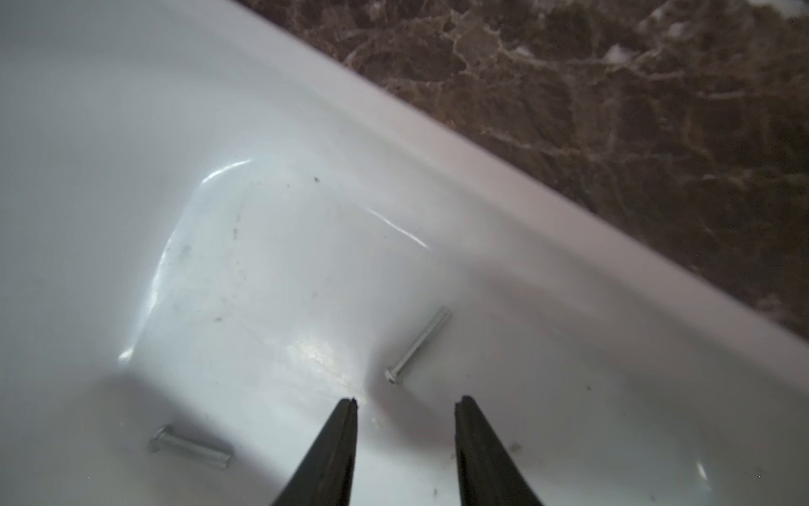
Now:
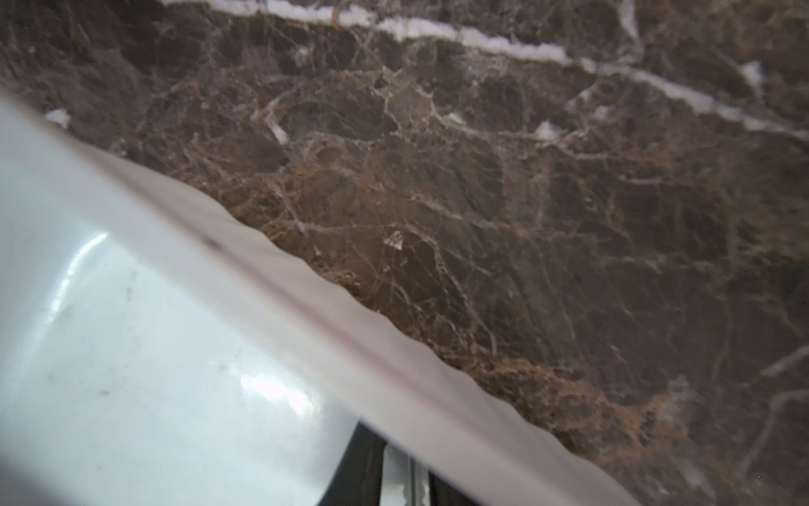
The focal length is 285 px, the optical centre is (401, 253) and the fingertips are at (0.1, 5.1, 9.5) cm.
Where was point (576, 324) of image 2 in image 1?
[653, 244]
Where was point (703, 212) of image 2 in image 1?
[795, 122]
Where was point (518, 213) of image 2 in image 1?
[589, 139]
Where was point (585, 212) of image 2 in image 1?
[660, 132]
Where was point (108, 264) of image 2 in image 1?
[218, 209]
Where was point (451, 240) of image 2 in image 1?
[522, 169]
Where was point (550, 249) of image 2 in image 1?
[624, 172]
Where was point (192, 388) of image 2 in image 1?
[289, 314]
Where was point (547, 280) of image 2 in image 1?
[620, 202]
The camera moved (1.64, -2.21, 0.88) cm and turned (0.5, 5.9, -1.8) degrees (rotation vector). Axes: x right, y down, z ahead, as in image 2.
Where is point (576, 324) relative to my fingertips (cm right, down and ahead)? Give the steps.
Match in image 1: (653, 244)
Lens distortion: small, but non-square pixels can throw off triangulation
Depth by eye ≈ 9.9 cm
Right of the camera ≈ 6.1 cm
Down from the camera ≈ 2.3 cm
Offset = (right, down, depth) - fingertips = (6.1, 2.3, 9.9) - (0.1, 5.1, 9.5) = (6.0, -2.8, 0.4) cm
Is that point where the fingertips would close? no
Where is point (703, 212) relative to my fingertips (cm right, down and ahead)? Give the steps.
Match in image 1: (795, 122)
Lens distortion: small, but non-square pixels can throw off triangulation
Depth by eye ≈ 9.7 cm
Right of the camera = (x - centre x) × depth / focal length = (703 - 401) × 9.7 / 285 = 10.3 cm
Down from the camera = (y - centre y) × depth / focal length = (212 - 253) × 9.7 / 285 = -1.4 cm
Offset = (right, down, depth) - fingertips = (10.3, -1.4, 9.7) - (0.1, 5.1, 9.5) = (10.2, -6.5, 0.2) cm
Is that point where the fingertips would close? no
